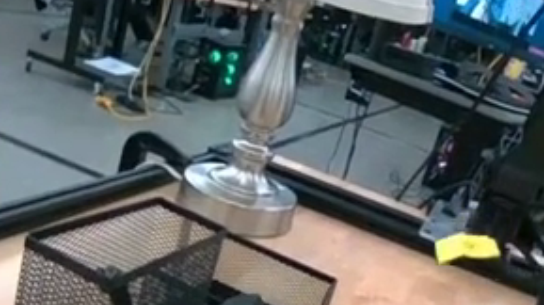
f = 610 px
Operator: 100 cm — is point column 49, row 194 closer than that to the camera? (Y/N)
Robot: Y
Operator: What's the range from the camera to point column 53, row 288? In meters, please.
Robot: about 0.315 m
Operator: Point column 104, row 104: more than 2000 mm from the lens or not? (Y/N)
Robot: Y
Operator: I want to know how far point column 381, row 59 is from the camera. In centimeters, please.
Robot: about 145.2 cm
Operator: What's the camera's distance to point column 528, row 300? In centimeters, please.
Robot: about 65.3 cm
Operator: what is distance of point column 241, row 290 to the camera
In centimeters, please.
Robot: about 47.6 cm
